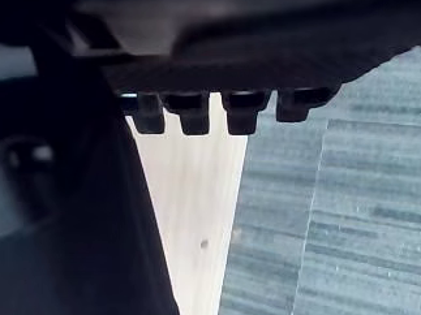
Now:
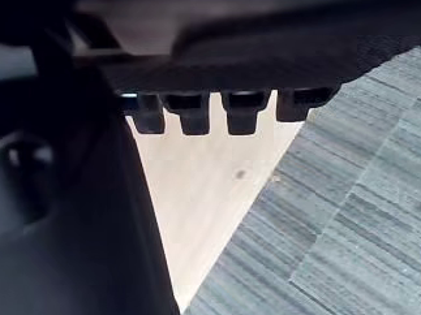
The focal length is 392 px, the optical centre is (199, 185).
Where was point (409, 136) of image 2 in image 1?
[338, 154]
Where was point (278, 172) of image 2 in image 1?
[237, 225]
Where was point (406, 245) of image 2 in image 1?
[379, 251]
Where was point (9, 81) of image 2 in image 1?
on the gripper
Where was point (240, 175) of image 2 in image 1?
[204, 244]
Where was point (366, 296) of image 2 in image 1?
[366, 311]
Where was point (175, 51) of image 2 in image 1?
on the gripper
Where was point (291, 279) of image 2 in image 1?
out of view
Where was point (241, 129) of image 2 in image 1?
on the gripper
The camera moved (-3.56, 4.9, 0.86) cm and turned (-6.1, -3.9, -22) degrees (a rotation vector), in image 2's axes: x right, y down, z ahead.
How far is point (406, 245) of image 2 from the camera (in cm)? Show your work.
Same point in image 1: (379, 251)
Lens distortion: small
Corrected for the turn = (379, 251) rotated by (6.1, 3.9, 22) degrees = (377, 279)
Shift in y = 279 − 245 = 34 px
Pixels from centre = 279 − 185 = 94 px
Depth = (focal length × move down − pixels from centre × move ahead) / shift = (392 × 4.9 − 94 × 0.86) / 34 = (1920.8 − 80.84) / 34 = 1839.96 / 34 = 54.1 cm
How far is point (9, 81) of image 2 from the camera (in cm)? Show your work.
Same point in image 1: it moves with the camera, so can't triangulate
Estimated depth ≈ 5.0 cm
